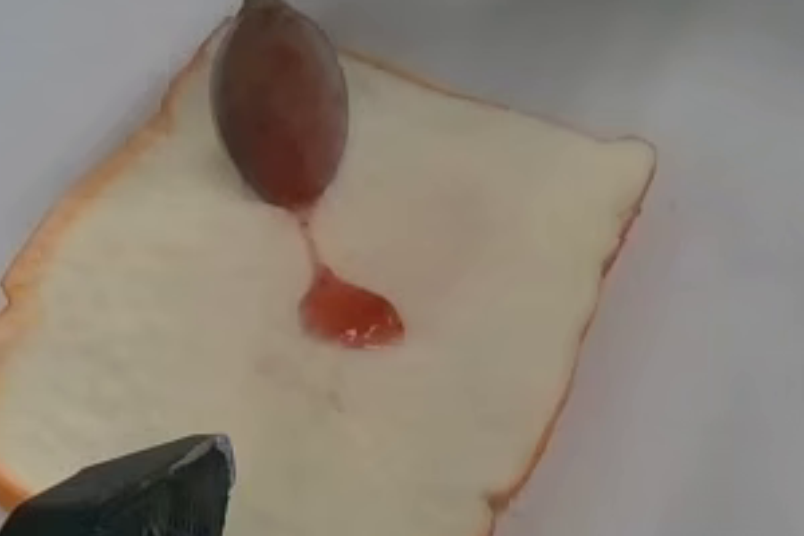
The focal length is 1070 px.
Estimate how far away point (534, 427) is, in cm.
21.4
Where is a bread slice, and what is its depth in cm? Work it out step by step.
Position in the image: (325, 355)
Edge pixels: (44, 220), (552, 423)
Span in pixels = √((552 − 44)² + (423 − 220)²) = 547 px
Physical span ≈ 12.0 cm
Depth = focal length × physical span ÷ span in pixels = 1070 × 12.0 ÷ 547 = 23.5 cm
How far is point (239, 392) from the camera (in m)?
0.211
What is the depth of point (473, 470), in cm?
20.6
